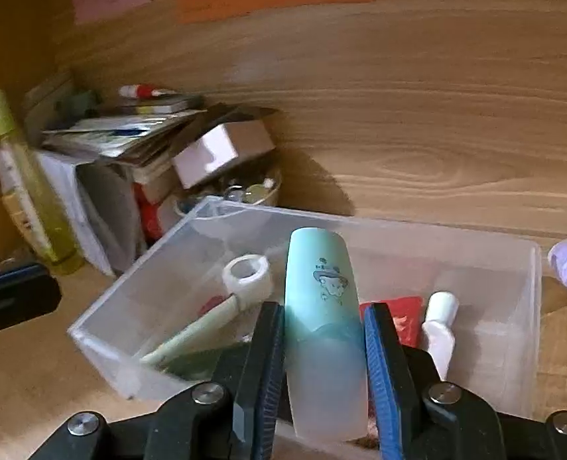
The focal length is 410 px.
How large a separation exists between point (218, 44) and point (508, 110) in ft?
0.917

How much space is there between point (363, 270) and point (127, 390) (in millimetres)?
198

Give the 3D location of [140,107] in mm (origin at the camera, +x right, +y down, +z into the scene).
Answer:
(-155, -129, 406)

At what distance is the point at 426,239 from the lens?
10.12 inches

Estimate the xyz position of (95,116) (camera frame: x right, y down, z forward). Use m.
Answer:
(-0.227, -0.132, 0.440)

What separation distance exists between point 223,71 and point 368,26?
160mm

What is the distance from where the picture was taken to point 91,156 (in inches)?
13.58

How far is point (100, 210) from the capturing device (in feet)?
1.198

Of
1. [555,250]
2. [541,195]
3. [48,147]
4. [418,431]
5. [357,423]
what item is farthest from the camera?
[48,147]

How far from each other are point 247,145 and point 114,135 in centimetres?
12.8

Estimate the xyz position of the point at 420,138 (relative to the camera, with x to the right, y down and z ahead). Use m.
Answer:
(0.119, -0.081, 0.339)

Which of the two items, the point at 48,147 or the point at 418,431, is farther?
the point at 48,147

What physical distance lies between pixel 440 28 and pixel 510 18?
0.058 m

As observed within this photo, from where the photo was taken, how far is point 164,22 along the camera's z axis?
389 mm

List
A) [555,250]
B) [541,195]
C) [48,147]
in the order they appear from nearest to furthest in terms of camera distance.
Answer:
1. [555,250]
2. [541,195]
3. [48,147]

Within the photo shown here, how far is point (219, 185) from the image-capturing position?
38.8cm

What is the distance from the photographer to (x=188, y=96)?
1.366ft

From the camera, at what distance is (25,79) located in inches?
18.36

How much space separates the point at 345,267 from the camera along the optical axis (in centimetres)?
13.5

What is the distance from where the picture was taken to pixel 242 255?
0.359m

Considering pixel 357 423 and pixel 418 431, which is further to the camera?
pixel 357 423

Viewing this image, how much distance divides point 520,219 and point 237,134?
0.893 ft

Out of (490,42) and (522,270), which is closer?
(522,270)
